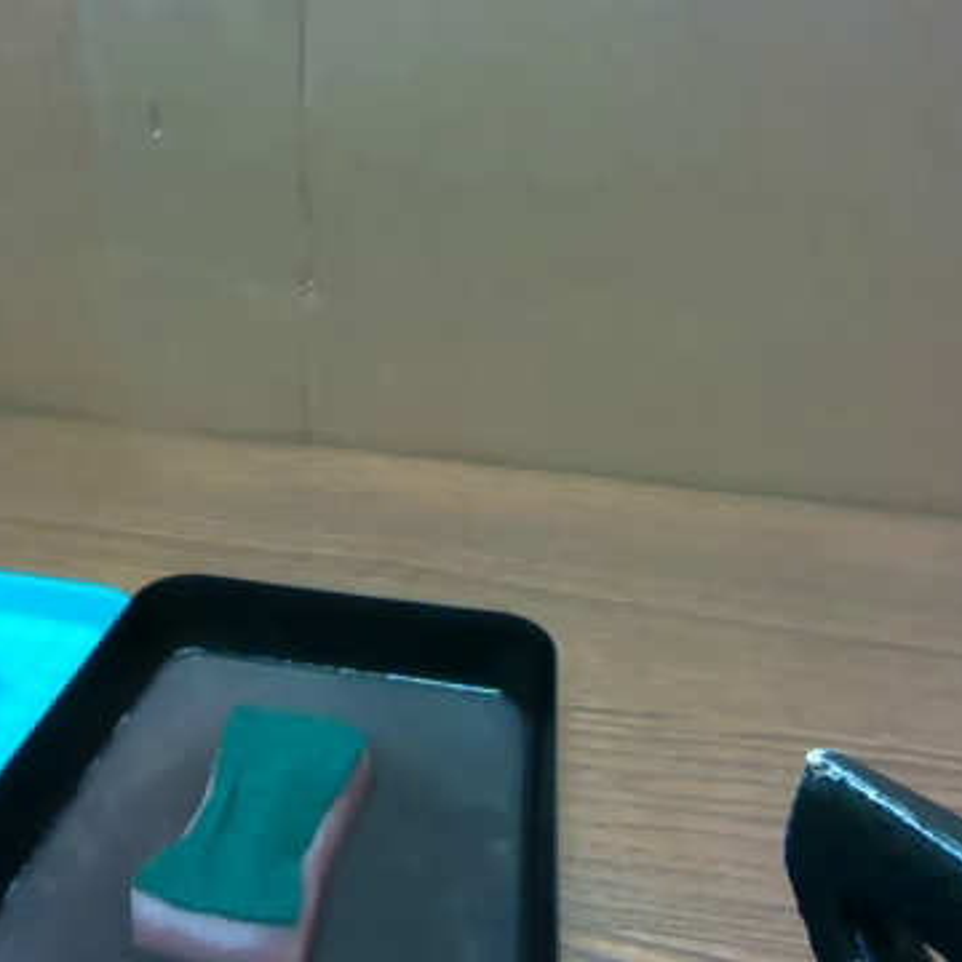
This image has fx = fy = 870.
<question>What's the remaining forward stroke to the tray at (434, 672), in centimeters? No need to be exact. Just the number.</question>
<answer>25</answer>
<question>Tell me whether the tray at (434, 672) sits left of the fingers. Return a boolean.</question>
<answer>False</answer>
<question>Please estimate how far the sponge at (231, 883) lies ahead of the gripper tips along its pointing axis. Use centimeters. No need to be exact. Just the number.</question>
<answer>12</answer>
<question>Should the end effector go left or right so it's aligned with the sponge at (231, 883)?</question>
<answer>left</answer>
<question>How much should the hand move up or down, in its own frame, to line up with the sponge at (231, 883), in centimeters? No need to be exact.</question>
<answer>down 15</answer>
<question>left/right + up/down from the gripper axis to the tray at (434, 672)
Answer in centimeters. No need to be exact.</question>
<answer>right 3, down 17</answer>
